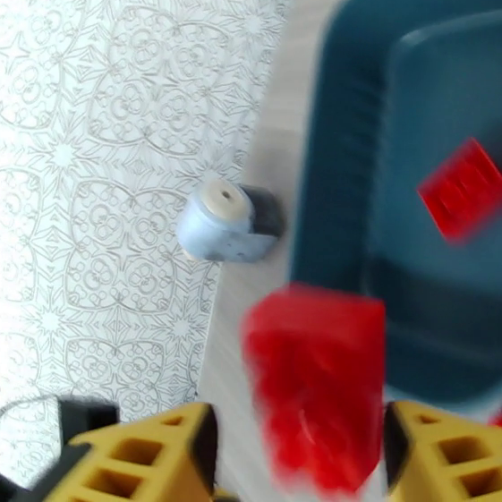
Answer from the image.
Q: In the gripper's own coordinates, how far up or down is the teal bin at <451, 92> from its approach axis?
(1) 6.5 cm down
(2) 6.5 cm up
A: (2)
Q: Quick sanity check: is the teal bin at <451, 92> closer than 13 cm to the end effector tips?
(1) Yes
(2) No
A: (2)
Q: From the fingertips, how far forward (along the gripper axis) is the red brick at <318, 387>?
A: 0.5 cm
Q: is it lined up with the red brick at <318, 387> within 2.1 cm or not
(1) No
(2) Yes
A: (2)
